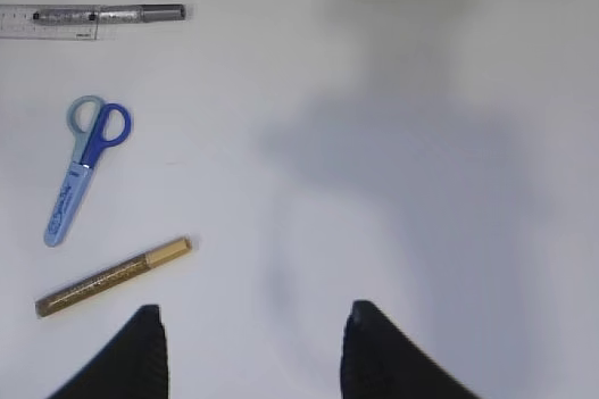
> Determine how far the end effector tips are from the blue scissors. Roughly is fine.
36 cm
